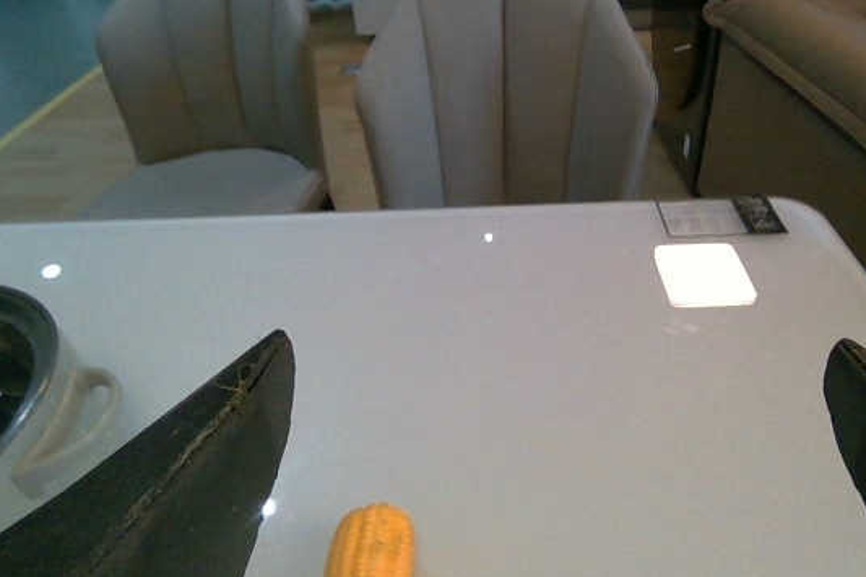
1. Which way should the pot at pixel (x=52, y=408) slide to get farther from the centre of the photo, right or left?
[a] right
[b] left
b
2. For someone standing behind the camera and looking the same way, is the pot at pixel (x=52, y=408) to their left or right?
[a] right
[b] left
b
